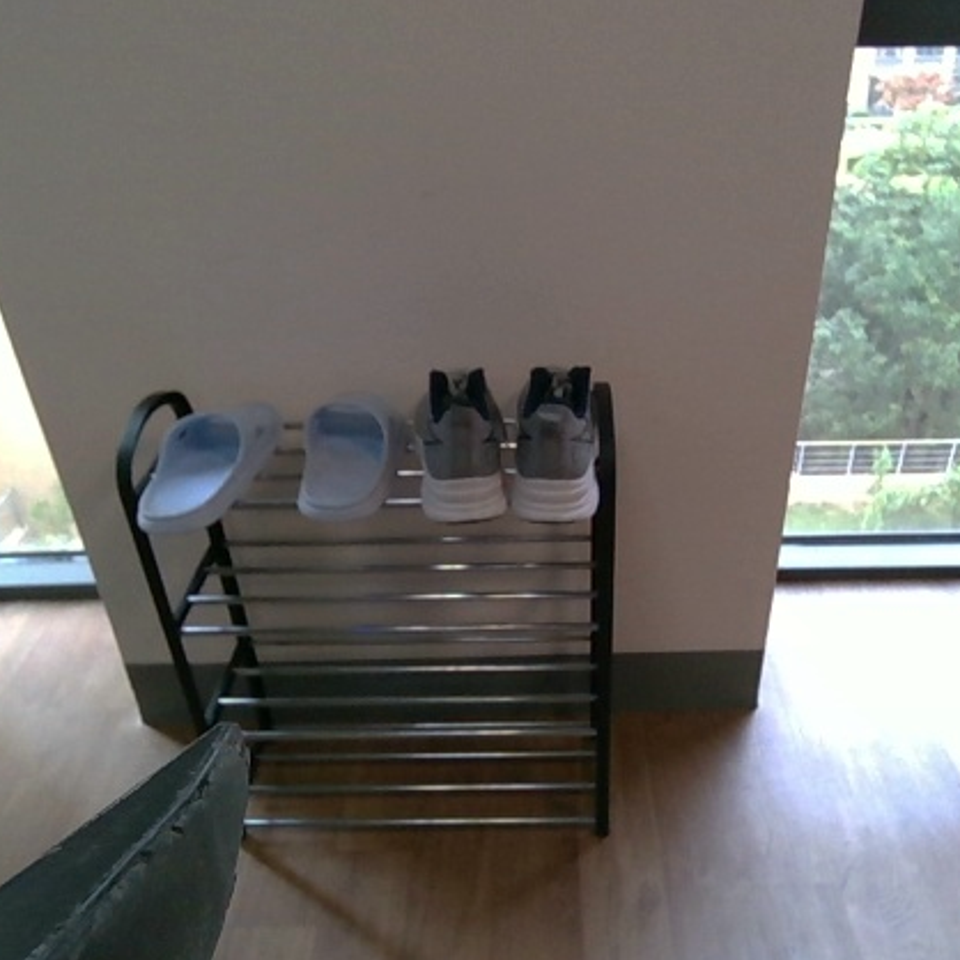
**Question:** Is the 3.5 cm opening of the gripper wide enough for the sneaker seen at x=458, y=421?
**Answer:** No.

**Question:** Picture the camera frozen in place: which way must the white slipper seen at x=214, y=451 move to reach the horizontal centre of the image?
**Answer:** right

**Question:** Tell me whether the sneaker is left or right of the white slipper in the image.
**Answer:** right

